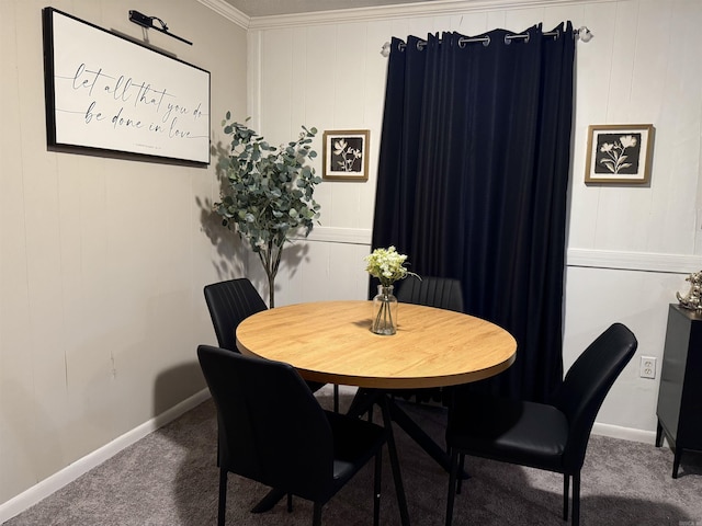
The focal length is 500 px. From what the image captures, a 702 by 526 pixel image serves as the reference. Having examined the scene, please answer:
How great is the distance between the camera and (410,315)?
2.38 m

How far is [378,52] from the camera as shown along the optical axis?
3105 mm

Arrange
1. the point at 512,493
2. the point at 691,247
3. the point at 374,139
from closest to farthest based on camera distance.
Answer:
the point at 512,493, the point at 691,247, the point at 374,139

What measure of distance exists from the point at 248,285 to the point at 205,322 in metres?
0.73

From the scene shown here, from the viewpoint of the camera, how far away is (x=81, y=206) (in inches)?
88.0

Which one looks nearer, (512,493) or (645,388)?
(512,493)

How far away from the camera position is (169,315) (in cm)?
283

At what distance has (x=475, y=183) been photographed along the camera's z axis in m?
2.90

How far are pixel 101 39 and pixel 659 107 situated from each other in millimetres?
2759

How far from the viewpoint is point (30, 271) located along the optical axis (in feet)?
6.63

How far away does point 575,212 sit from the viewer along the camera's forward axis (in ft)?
9.20

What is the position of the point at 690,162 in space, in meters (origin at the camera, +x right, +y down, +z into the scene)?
(1.76, -0.52, 2.59)

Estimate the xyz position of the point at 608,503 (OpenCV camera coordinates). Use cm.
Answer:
(113, 106, 219)

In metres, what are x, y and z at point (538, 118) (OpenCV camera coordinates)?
(1.03, -0.79, 2.73)

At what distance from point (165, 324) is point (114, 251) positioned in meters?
0.56

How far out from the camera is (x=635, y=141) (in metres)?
2.65

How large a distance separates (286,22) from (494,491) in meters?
3.00

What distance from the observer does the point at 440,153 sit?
9.57ft

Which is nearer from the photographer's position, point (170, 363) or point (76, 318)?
point (76, 318)

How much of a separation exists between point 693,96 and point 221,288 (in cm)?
258

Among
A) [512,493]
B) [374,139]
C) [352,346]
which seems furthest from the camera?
[374,139]

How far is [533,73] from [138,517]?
2849 mm

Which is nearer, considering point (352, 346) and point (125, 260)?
point (352, 346)
